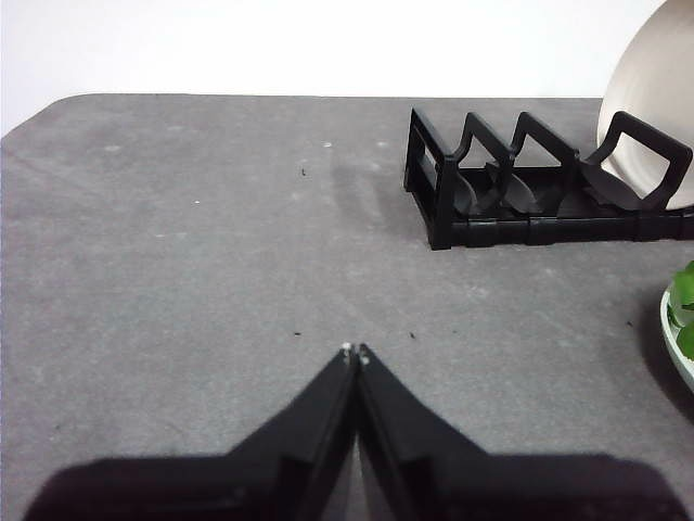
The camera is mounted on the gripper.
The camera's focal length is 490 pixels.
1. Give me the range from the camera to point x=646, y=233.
41.6 cm
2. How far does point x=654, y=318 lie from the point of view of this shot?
33.5 cm
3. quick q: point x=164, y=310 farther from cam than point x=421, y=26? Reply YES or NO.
NO
